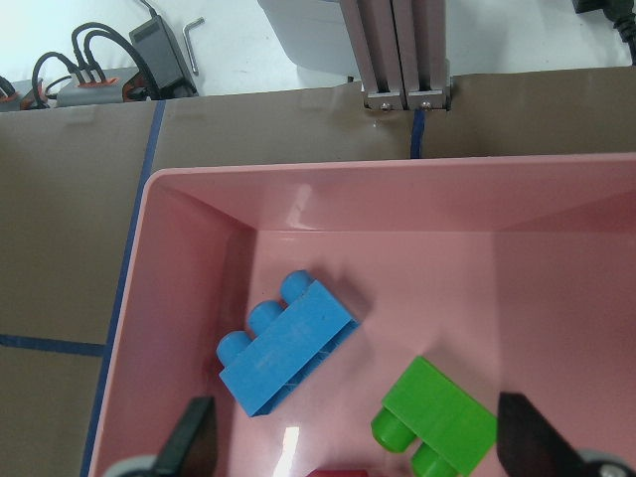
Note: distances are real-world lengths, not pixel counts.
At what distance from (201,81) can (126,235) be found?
0.215m

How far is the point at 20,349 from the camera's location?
414 mm

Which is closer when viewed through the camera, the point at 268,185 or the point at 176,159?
the point at 268,185

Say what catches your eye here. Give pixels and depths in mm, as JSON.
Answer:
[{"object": "blue block", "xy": [288, 343], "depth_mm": 311}, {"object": "green block", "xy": [437, 417], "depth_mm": 273}, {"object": "aluminium post", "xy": [403, 49], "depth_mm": 307}]

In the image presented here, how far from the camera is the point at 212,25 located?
55.1 cm

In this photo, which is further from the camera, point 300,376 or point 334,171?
point 300,376

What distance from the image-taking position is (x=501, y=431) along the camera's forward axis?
0.466 ft

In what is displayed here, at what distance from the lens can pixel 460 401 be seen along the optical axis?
273 millimetres

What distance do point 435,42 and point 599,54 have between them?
208 mm

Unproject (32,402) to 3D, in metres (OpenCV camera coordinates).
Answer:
(-0.248, 0.142, 0.396)

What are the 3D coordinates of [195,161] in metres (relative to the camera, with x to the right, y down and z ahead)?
(-0.113, -0.070, 0.420)

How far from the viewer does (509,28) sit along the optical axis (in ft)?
1.430

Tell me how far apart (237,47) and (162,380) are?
1.272 feet

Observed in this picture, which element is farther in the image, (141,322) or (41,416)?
(41,416)

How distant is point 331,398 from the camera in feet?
1.079

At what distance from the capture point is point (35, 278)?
1.416 ft

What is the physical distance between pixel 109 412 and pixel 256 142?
243 mm

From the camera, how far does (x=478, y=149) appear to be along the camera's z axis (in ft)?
1.156
